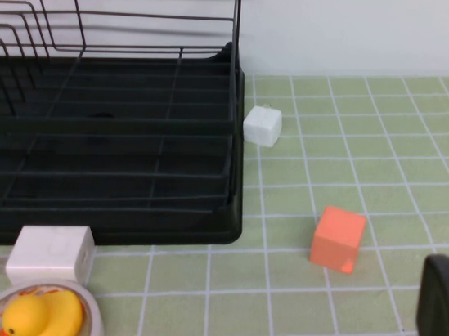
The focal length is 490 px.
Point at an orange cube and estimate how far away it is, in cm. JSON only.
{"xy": [338, 237], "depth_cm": 38.5}
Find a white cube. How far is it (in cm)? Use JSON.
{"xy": [262, 125], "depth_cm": 51.5}
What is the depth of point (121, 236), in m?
0.42
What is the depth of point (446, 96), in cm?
63.0
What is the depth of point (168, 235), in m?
0.42
